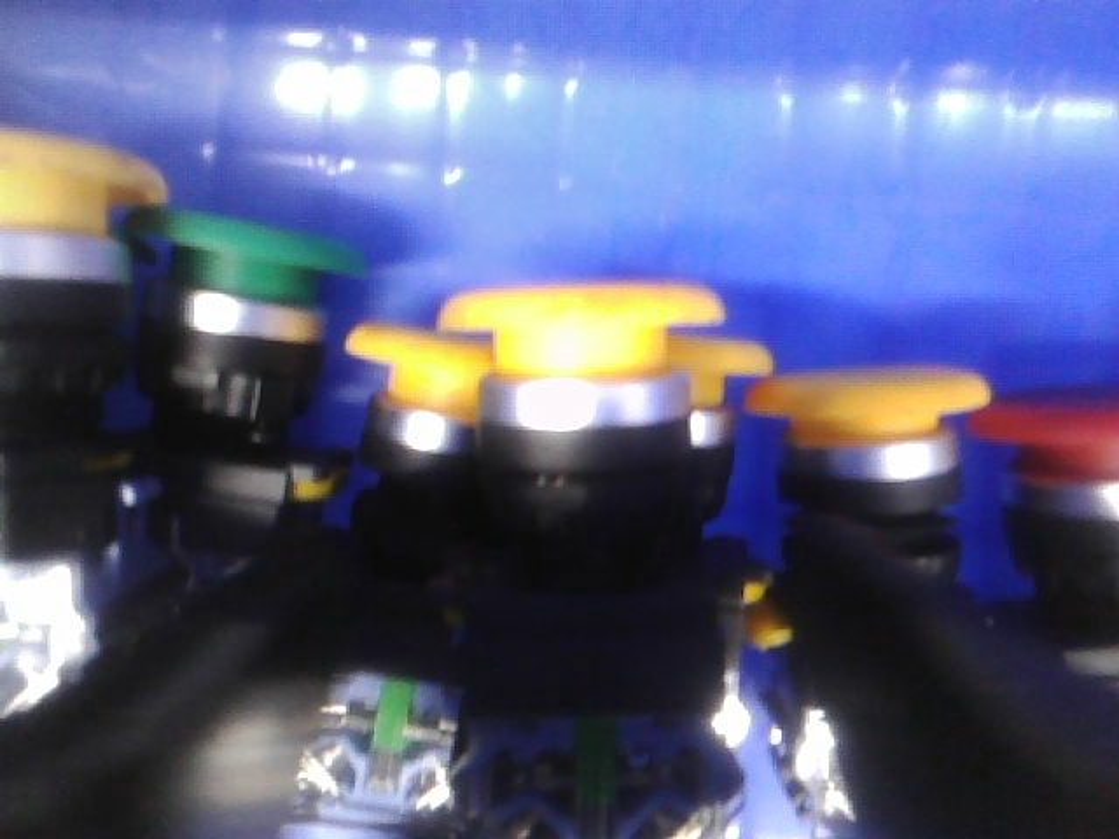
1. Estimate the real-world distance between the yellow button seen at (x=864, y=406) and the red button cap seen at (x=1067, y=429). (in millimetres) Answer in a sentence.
The 3D distance between the yellow button seen at (x=864, y=406) and the red button cap seen at (x=1067, y=429) comes to 33 mm.
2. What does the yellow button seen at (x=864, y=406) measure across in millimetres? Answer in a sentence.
The yellow button seen at (x=864, y=406) is roughly 12 mm across.
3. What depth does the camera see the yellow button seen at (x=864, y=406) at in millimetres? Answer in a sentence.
The camera is separated from the yellow button seen at (x=864, y=406) by 134 mm.
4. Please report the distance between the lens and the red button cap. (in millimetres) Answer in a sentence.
From the look of it, the red button cap is 137 mm from the camera.
